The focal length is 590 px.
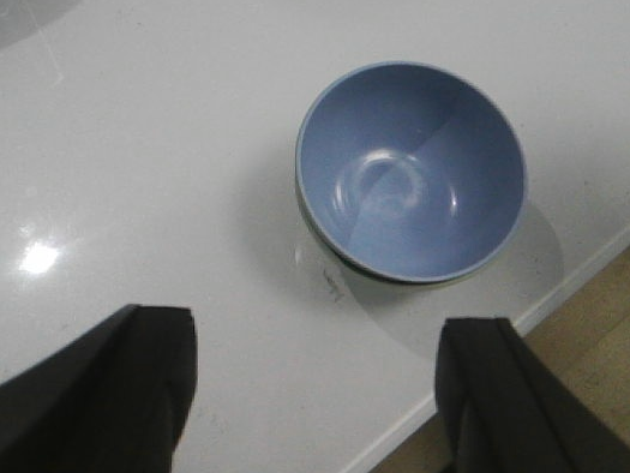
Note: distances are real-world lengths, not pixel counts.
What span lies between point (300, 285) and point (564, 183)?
197 mm

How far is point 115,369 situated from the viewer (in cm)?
9.5

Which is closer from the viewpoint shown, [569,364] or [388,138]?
[388,138]

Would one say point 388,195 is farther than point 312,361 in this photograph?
Yes

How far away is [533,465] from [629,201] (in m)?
0.379

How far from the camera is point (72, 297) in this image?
1.205 ft

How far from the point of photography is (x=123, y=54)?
44.3 cm

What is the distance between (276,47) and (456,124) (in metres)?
0.162

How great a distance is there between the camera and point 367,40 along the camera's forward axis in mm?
453

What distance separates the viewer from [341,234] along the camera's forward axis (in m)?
0.354

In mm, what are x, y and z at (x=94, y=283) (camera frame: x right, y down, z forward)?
(-137, 29, 371)

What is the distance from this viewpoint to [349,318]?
36.5 cm

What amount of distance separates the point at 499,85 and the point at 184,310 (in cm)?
38.7

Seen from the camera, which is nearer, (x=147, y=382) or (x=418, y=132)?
(x=147, y=382)

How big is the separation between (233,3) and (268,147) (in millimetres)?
137

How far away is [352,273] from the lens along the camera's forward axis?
0.377 meters

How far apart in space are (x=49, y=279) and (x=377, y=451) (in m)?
0.224

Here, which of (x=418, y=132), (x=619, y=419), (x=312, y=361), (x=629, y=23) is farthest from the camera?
(x=619, y=419)

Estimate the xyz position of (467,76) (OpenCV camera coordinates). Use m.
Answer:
(0.115, -0.121, 0.441)

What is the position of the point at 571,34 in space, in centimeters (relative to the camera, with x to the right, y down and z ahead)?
(20.2, -15.9, 45.8)

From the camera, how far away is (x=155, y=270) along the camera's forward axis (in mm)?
375

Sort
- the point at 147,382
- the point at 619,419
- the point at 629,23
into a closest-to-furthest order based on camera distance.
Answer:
the point at 147,382, the point at 629,23, the point at 619,419

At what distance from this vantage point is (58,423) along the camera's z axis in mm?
79
